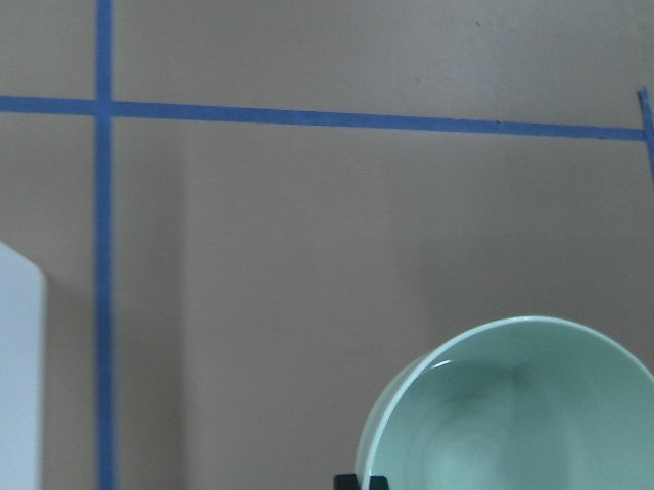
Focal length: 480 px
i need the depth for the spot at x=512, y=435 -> 0.216 m
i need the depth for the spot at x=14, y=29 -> 0.283 m
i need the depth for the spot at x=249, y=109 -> 0.307 m
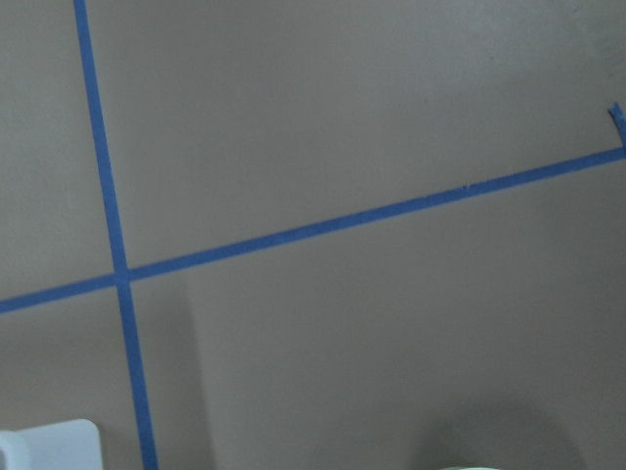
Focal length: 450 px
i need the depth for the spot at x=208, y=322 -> 0.328 m
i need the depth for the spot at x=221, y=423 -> 0.313 m
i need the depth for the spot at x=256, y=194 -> 0.348 m
